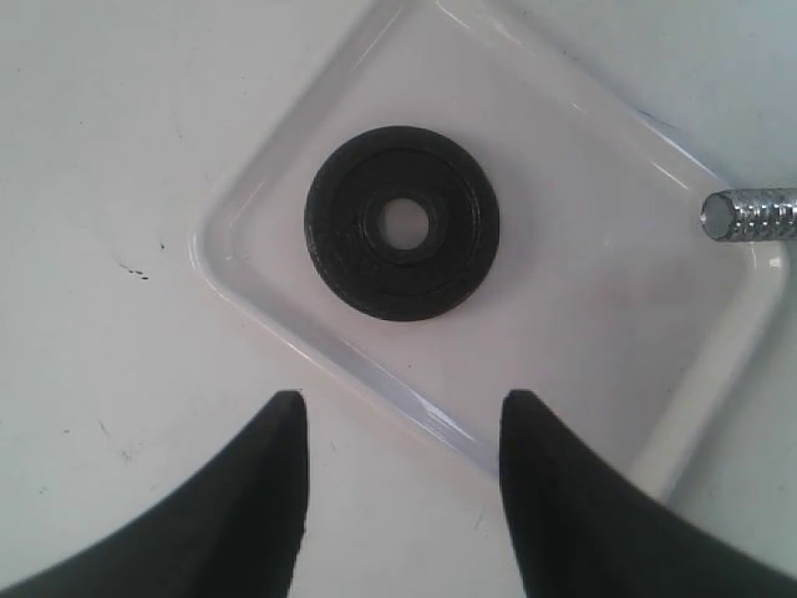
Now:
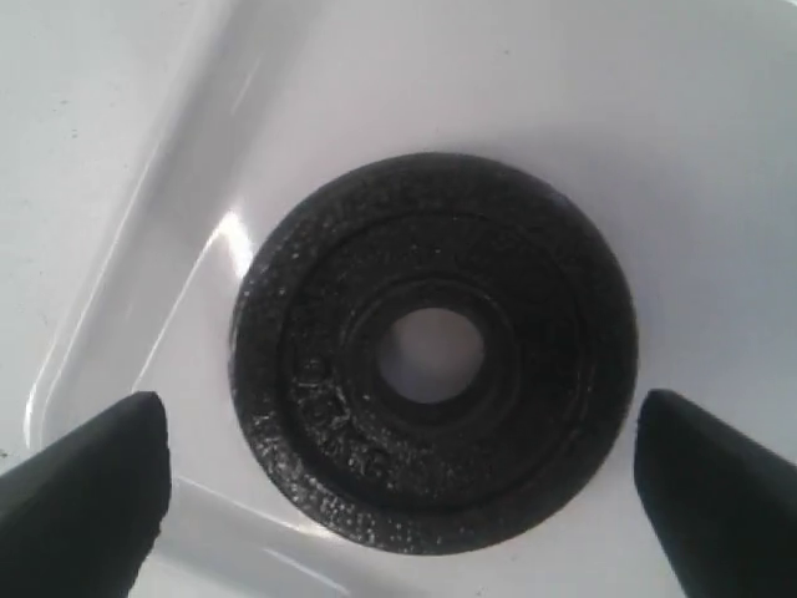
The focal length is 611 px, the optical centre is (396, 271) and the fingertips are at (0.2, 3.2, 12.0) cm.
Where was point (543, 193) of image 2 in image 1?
[461, 151]
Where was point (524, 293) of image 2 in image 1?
[449, 194]
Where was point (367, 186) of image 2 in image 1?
[386, 134]
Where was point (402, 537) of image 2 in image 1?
[381, 307]
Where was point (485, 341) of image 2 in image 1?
[429, 218]
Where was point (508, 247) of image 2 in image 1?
[444, 172]
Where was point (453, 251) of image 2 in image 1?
[419, 170]
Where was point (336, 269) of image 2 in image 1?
[365, 170]
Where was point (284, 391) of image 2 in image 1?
[332, 225]
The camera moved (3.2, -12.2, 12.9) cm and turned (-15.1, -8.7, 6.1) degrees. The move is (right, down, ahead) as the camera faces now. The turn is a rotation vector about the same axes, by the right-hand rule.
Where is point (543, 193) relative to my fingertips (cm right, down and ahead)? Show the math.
Match in image 1: (461, 151)
Lens distortion: small
With the camera's turn undone = (461, 151) rotated by (15.1, 8.7, -6.1) degrees = (544, -49)
Disparity in y = -49 - 193 = -242 px
Pixels from centre = -49 - 271 = -320 px
Depth = (focal length × move down - pixels from centre × move ahead) / disparity = (611 × (-12.2) - (-320) × 12.9) / (-242) = (-7454.2 - (-4128)) / (-242) = -3326.2 / (-242) = 13.7 cm
Right of the camera = (x - centre x) × depth / focal length = (543 - 396) × 13.7 / 611 = 3.3 cm
Down from the camera = (y - centre y) × depth / focal length = (193 - 271) × 13.7 / 611 = -1.7 cm
From the fingertips = (right, down, depth) - fingertips = (3.3, -1.7, 13.7) - (0.2, 3.2, 12.0) = (3.1, -4.9, 1.7) cm
Would closing now pinch that exact spot? no
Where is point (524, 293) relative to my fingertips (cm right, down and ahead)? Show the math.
Match in image 1: (449, 194)
Lens distortion: small
With the camera's turn undone = (449, 194) rotated by (15.1, 8.7, -6.1) degrees = (534, 5)
Disparity in y = 5 - 293 = -288 px
Pixels from centre = 5 - 271 = -266 px
Depth = (focal length × move down - pixels from centre × move ahead) / disparity = (611 × (-12.2) - (-266) × 12.9) / (-288) = (-7454.2 - (-3431.4)) / (-288) = -4022.8 / (-288) = 14.0 cm
Right of the camera = (x - centre x) × depth / focal length = (524 - 396) × 14.0 / 611 = 2.9 cm
Down from the camera = (y - centre y) × depth / focal length = (293 - 271) × 14.0 / 611 = 0.5 cm
From the fingertips = (right, down, depth) - fingertips = (2.9, 0.5, 14.0) - (0.2, 3.2, 12.0) = (2.7, -2.7, 2.0) cm
Would closing now pinch that exact spot? no
